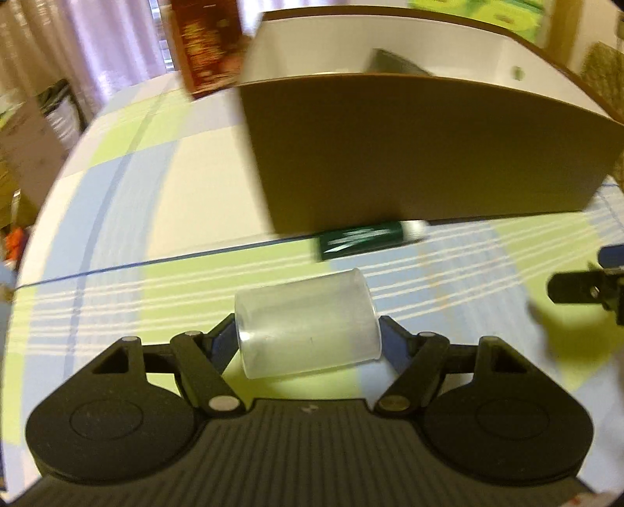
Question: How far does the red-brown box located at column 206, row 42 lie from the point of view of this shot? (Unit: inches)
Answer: 11.8 inches

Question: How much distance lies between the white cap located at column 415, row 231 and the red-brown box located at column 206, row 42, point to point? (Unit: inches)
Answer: 13.9 inches

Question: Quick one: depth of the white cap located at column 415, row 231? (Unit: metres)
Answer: 0.205 metres

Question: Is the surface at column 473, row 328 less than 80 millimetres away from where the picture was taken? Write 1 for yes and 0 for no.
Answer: 0

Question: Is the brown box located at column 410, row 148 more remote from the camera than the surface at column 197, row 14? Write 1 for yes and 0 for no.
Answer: 0

